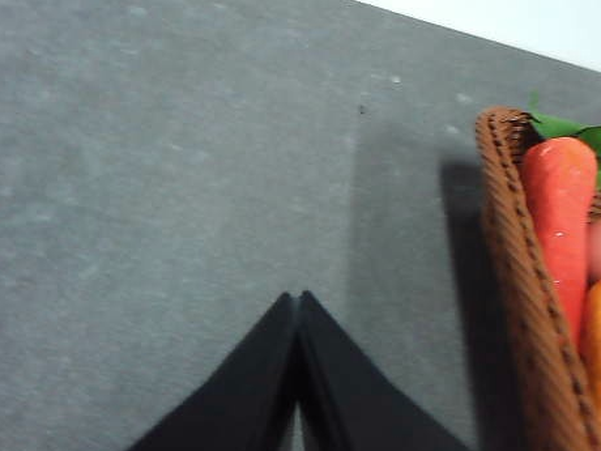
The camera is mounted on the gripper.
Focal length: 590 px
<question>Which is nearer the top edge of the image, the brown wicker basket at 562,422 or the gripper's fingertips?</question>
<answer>The gripper's fingertips are closer to the top edge than the brown wicker basket at 562,422.</answer>
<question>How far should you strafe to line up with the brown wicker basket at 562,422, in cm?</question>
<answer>Estimate: 8.4cm to the right.</answer>
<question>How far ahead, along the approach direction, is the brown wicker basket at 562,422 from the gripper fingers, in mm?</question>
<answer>45mm or so.</answer>
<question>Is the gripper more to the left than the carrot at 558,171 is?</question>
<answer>yes</answer>
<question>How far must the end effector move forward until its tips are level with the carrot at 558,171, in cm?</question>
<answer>Approx. 20.4cm.</answer>
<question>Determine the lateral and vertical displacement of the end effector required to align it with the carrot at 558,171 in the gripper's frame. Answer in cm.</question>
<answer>It's 14.4cm to the right and 4.8cm down in the gripper's frame.</answer>
